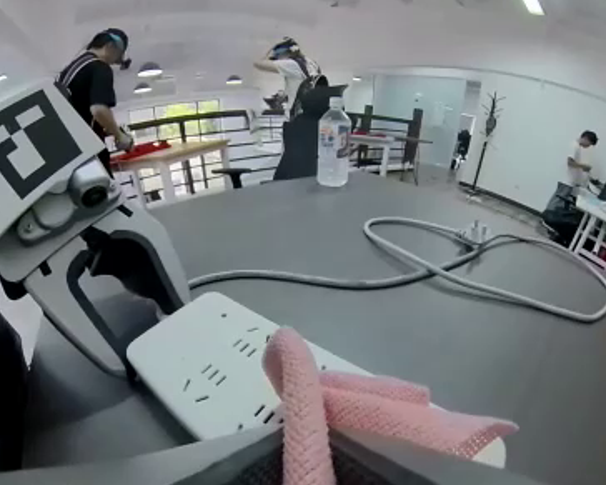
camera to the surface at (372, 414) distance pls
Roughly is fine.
~4 inches
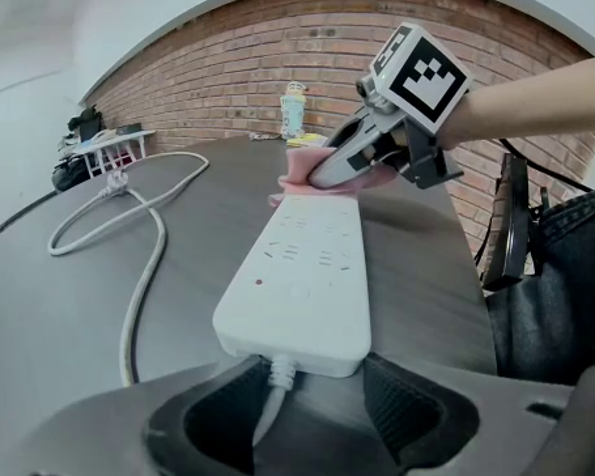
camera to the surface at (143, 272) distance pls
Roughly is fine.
~6 inches
